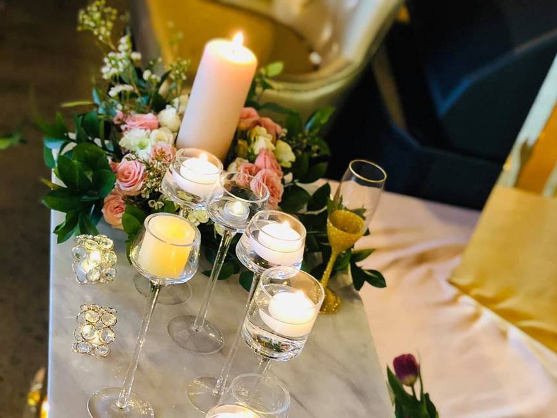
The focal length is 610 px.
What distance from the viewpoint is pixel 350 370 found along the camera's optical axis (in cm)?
94

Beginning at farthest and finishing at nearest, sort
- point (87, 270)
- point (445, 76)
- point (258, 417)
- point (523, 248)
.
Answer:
point (445, 76)
point (523, 248)
point (87, 270)
point (258, 417)

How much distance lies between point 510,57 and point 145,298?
1.32m

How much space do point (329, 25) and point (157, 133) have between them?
1467 mm

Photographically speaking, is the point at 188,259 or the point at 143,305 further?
the point at 143,305

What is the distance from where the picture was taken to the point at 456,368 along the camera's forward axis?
50.0 inches

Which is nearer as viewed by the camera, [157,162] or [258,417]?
[258,417]

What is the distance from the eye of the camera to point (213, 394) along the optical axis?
0.80 metres

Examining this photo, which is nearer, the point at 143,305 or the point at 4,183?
the point at 143,305

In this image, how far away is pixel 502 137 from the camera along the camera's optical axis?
188cm

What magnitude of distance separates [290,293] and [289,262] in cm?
6

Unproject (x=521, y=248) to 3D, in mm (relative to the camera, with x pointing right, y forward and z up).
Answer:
(575, 1459, -94)

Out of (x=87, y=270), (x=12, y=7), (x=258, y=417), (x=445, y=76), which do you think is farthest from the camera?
(x=12, y=7)

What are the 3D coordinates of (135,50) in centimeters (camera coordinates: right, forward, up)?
(-57, 243, 63)

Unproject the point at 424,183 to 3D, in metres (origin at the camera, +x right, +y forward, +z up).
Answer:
(0.46, 1.92, 0.08)

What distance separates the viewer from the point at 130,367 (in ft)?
2.39

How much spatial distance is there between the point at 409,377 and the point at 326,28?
178cm

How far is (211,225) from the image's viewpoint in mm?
1012

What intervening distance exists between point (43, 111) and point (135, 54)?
1406 mm

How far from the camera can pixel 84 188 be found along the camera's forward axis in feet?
3.15

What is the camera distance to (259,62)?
2361 millimetres

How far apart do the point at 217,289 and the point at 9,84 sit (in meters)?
1.94

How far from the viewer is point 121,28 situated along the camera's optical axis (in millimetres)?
2669
